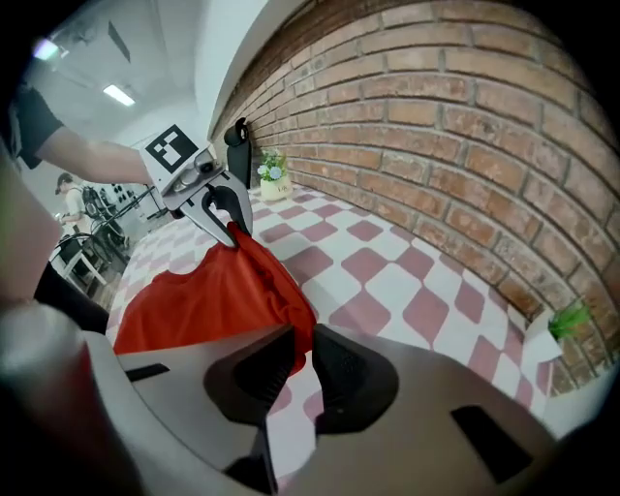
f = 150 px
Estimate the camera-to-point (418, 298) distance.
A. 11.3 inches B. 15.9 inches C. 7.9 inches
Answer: C.
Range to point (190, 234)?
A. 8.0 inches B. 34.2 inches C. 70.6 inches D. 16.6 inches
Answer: D.
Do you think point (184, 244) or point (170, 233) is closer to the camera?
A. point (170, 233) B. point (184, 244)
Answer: B.
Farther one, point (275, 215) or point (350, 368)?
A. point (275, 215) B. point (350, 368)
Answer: A.
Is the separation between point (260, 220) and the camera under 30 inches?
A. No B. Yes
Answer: B.
